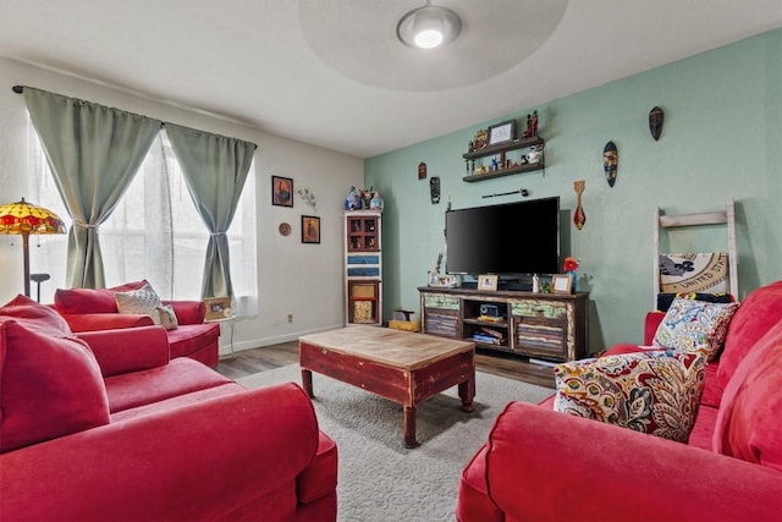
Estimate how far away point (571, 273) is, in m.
3.31
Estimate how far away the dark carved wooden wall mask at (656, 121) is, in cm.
295.5
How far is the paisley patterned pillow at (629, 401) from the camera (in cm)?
86.6
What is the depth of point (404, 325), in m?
4.41
